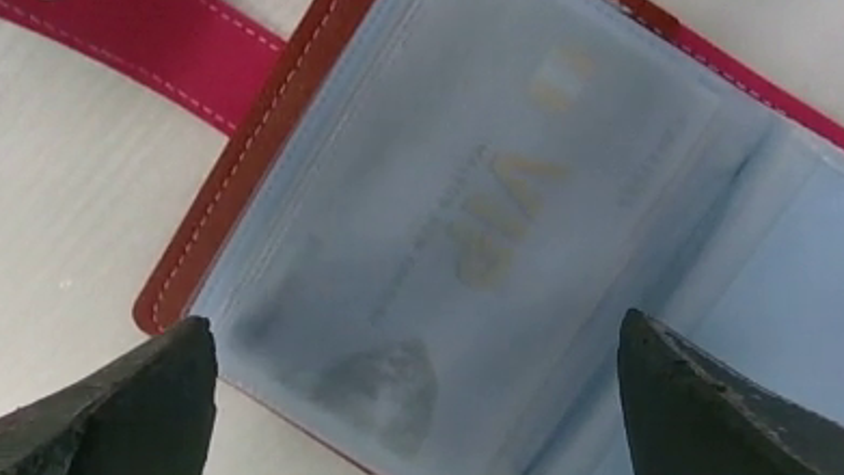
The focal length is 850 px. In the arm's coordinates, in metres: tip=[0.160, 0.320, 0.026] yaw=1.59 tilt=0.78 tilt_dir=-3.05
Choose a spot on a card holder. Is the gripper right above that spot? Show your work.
Card holder: pixel (486, 158)
Going straight down, the gripper lands at: (422, 326)
Gap right in the image ≈ 0.012 m
Gap up in the image ≈ 0.032 m
Image right, in the arm's axes = (cos(yaw), sin(yaw)) = (cos(1.59), sin(1.59)) = (-0.019, 1.000)
Image up, in the arm's axes = (-sin(yaw), cos(yaw)) = (-1.000, -0.019)
Move = gap right × image right + gap up × image up = 0.012 × (-0.019, 1.000) + 0.032 × (-1.000, -0.019) = (-0.032, 0.011) m
Goal = tip + move = (0.160, 0.320) + (-0.032, 0.011) = (0.128, 0.331) m
Length of the move = √((-0.032)² + 0.011²) = 0.034 m
Lined up (within 0.02 m)? 0.034 ≥ 0.02, so no
